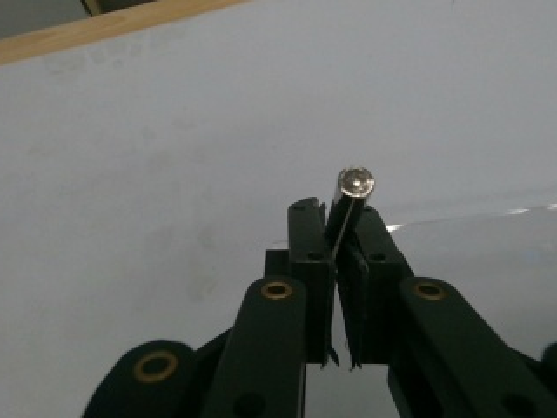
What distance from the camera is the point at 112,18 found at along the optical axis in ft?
0.91

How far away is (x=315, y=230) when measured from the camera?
0.307 feet

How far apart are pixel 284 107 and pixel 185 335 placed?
0.13 meters

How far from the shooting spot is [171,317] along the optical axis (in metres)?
0.15

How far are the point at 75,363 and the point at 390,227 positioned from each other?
0.14 m

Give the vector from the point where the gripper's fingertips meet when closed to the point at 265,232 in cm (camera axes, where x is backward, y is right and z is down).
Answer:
(-6.0, -1.9, 0.3)

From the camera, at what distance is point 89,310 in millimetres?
157

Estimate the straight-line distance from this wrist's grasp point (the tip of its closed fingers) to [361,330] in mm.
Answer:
37

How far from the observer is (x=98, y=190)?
188 mm

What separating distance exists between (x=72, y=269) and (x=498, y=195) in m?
0.20

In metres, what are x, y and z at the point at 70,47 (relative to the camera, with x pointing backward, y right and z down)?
(-0.248, -0.135, -0.105)

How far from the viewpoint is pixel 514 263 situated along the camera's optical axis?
0.527ft

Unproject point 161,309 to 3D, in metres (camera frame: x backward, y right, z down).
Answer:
(-0.156, -0.048, 0.041)

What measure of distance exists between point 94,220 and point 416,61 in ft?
0.66

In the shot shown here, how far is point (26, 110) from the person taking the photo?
21.9 cm

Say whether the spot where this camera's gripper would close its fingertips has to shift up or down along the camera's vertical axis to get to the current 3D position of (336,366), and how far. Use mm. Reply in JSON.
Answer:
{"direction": "down", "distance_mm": 49}

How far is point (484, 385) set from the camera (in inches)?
2.00

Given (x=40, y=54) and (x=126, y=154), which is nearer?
(x=126, y=154)

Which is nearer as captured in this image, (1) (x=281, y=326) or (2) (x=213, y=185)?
(1) (x=281, y=326)

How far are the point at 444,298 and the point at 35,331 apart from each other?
156 mm

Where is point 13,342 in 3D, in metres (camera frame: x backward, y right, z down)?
(-0.152, -0.105, 0.053)

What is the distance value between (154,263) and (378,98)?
0.490 feet

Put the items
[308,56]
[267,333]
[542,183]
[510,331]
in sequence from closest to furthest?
[267,333] → [510,331] → [542,183] → [308,56]

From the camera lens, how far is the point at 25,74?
0.772ft

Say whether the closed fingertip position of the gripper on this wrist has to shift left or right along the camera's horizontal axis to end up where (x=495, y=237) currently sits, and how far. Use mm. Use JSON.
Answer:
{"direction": "right", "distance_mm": 85}

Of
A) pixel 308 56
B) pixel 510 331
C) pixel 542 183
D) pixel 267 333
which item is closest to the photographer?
pixel 267 333

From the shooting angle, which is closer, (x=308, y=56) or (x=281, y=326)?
(x=281, y=326)
